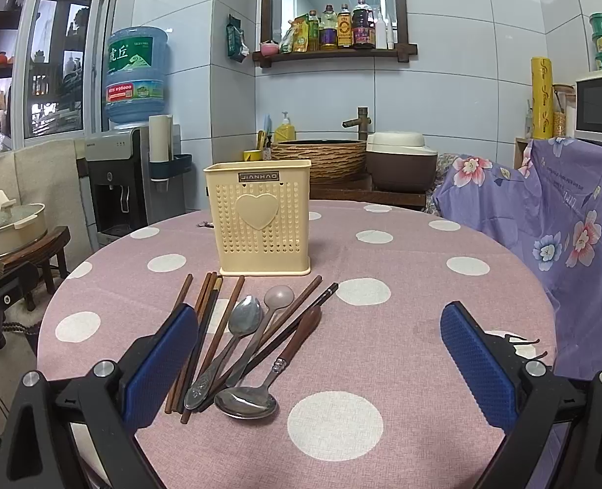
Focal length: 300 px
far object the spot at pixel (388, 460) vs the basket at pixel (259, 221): basket at pixel (259, 221)
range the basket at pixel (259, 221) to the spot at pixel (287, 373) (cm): 21.1
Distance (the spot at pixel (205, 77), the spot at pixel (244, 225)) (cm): 91.3
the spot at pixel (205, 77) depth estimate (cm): 100.8
